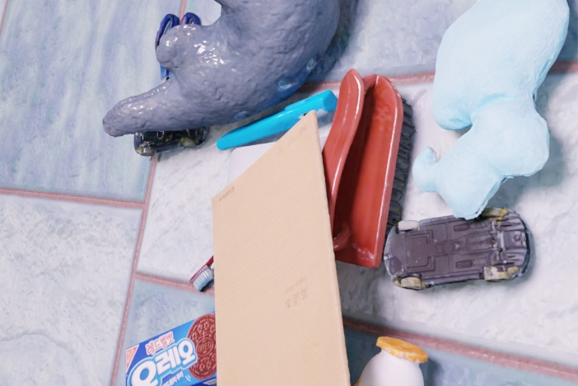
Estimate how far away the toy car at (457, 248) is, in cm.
51.8
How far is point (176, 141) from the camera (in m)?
0.775
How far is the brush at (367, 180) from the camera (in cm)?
57.3
